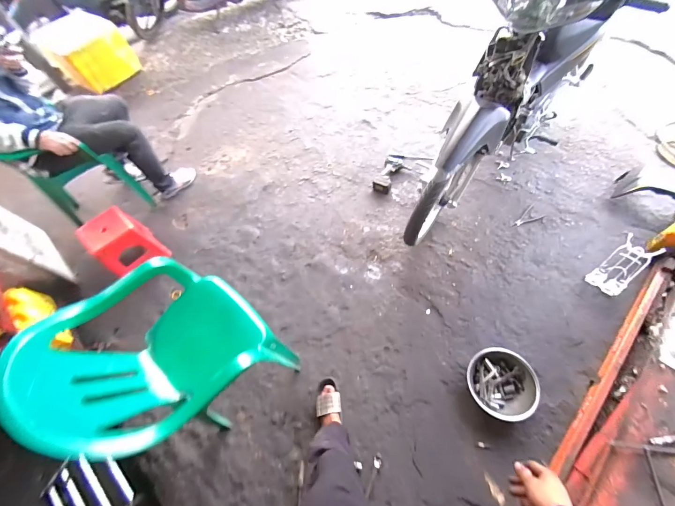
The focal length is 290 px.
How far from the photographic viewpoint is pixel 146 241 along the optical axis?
158.7 cm

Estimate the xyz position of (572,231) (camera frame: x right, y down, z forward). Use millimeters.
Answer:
(1261, -117, 1574)

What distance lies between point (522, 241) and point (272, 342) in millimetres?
1395

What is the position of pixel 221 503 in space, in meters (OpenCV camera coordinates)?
(-0.442, 0.950, 1.111)

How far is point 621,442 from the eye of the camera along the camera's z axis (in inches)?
31.31

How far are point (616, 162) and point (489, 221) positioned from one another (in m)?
0.90

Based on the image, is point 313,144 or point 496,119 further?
point 313,144

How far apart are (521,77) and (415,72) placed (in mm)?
1535

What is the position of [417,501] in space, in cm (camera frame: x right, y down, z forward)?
(29.7, 92.2, 108.8)

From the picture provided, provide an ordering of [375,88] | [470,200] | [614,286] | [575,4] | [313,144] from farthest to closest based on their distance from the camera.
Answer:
[375,88], [313,144], [470,200], [614,286], [575,4]

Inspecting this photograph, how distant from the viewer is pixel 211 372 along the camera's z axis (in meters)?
0.97

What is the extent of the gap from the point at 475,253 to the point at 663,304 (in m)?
0.78

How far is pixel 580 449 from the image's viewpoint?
41.73 inches

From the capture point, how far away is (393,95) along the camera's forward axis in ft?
7.50

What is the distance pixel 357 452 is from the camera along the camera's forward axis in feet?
3.89

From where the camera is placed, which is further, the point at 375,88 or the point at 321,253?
the point at 375,88

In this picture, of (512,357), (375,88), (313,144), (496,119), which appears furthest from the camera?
(375,88)

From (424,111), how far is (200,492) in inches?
97.53

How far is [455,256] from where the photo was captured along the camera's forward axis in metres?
1.57

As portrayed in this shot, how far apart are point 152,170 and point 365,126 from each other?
143.3 centimetres

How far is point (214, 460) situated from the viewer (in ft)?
4.08

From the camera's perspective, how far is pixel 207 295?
111.9 cm
